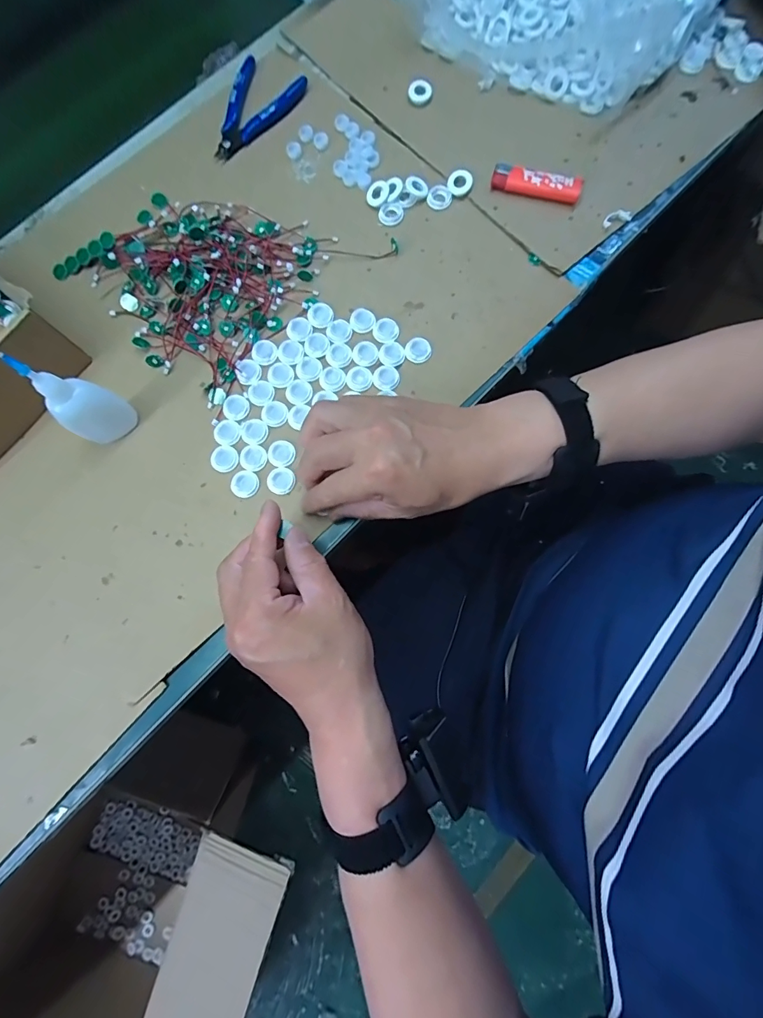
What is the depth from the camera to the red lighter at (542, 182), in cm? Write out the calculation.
Edges: (491, 176), (582, 192)
True size parallel to the image plane ≈ 8.5 cm
Size in the image = sqrt((582 - 491)^2 + (192 - 176)^2) = 92 px
Focal length ≈ 420 px
Depth = focal length * true size / size in the image = 420 * 8.5 / 92 = 38.8 cm
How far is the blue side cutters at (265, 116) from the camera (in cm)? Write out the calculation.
Edges: (254, 59), (216, 157)
True size parallel to the image plane ≈ 10.4 cm
Size in the image = sqrt((254 - 216)^2 + (157 - 59)^2) = 105 px
Depth = focal length * true size / size in the image = 420 * 10.4 / 105 = 41.6 cm
